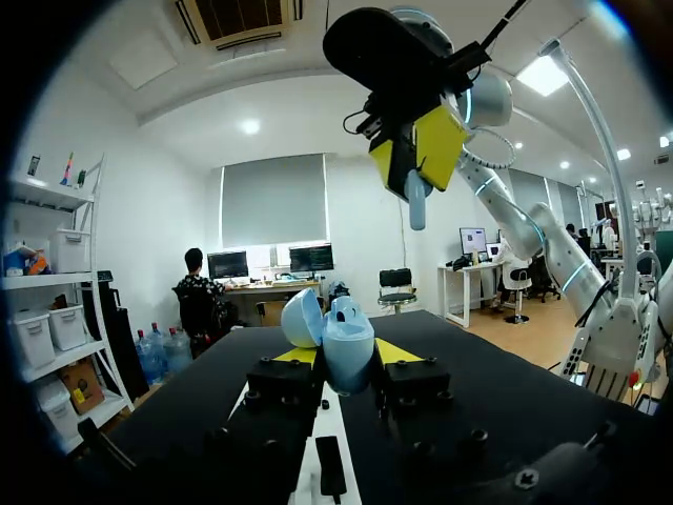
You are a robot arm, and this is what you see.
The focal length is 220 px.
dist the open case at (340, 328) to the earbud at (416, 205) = 0.07 m.
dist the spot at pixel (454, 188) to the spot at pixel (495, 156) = 1.09 m.
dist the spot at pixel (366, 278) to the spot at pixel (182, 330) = 2.29 m.
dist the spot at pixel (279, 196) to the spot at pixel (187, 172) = 1.40 m.
